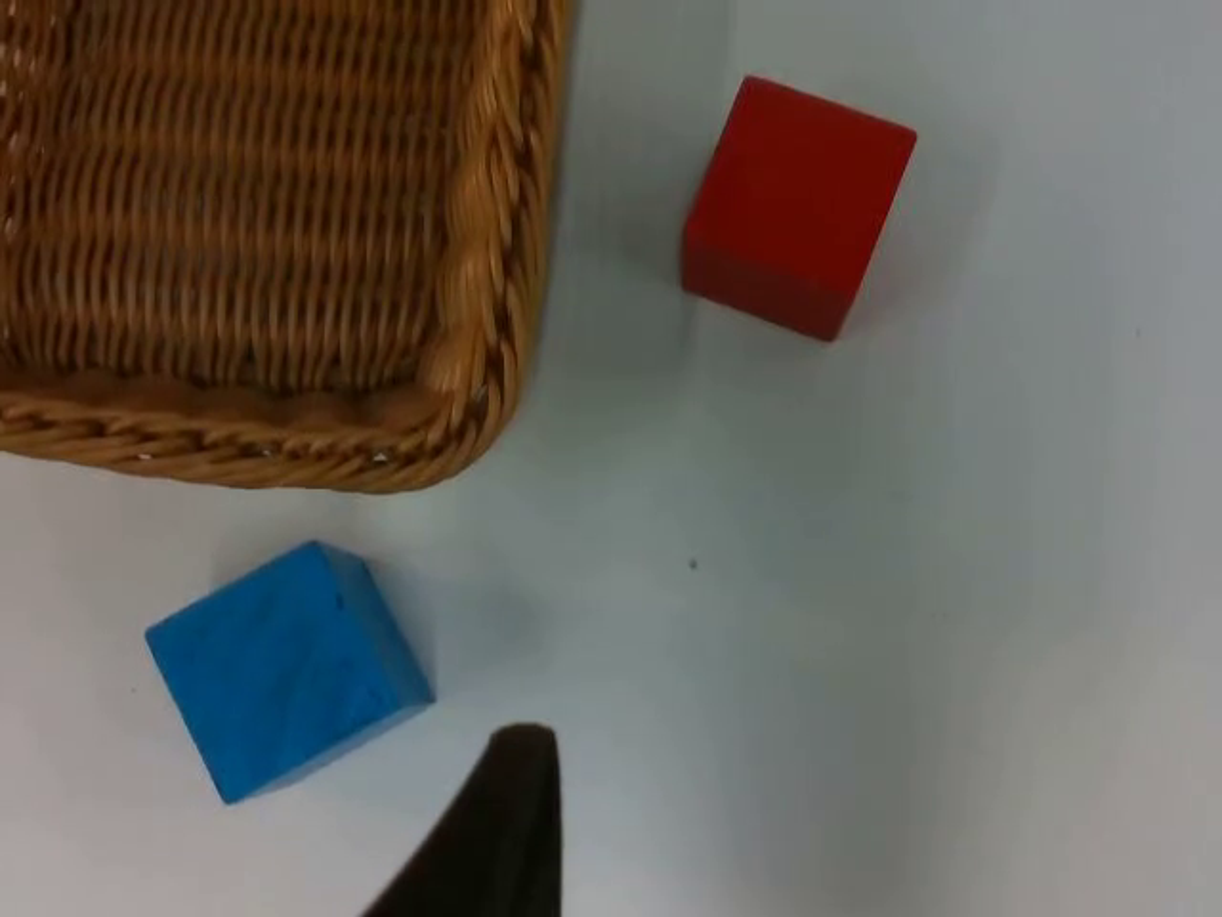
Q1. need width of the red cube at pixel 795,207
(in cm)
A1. 5 cm.

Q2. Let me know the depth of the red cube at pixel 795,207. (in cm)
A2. 31 cm.

